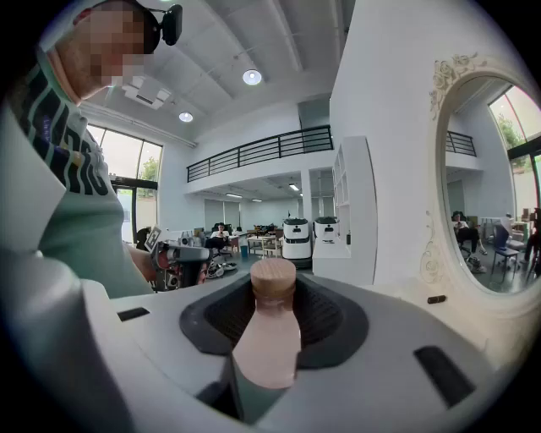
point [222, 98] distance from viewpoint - 3.79 m
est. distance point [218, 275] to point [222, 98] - 6.00 m
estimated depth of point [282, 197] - 6.78 m
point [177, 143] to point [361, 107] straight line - 6.84 m
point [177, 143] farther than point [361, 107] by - 3.79 m
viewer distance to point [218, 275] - 2.42 m
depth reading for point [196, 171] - 5.19 m
